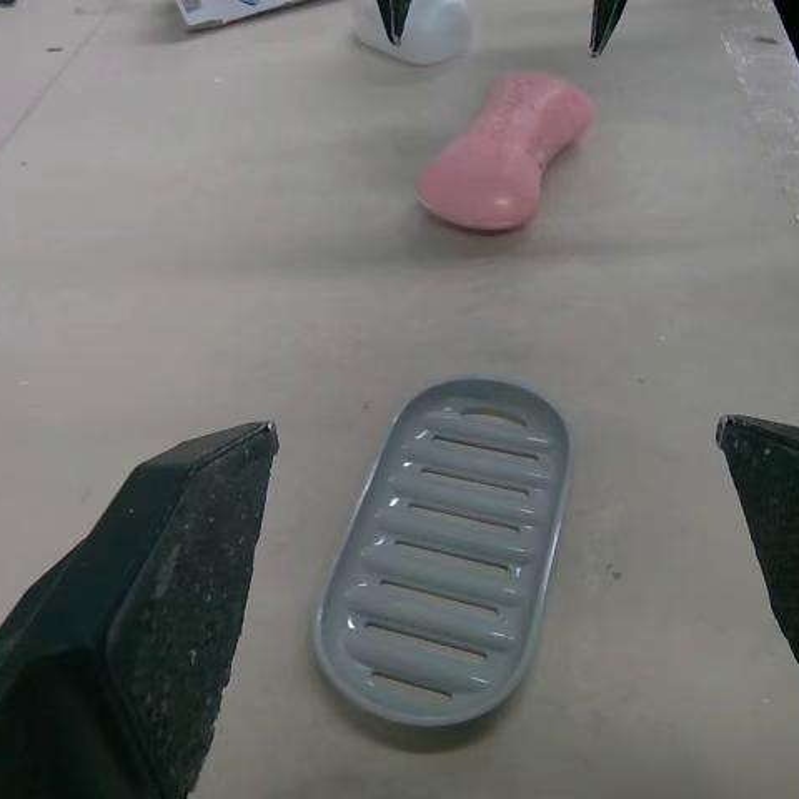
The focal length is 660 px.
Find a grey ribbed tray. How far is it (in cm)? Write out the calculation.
Pixel: (428, 616)
Opposite edges: (390, 720), (520, 388)
Span in the image = √((520 − 390)² + (720 − 388)²) = 357 px
Physical span ≈ 10.0 cm
Distance = focal length × physical span / span in the image = 660 × 10.0 / 357 = 18.5 cm
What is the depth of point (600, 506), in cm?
18.7
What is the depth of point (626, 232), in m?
0.254
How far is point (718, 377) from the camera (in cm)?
20.8
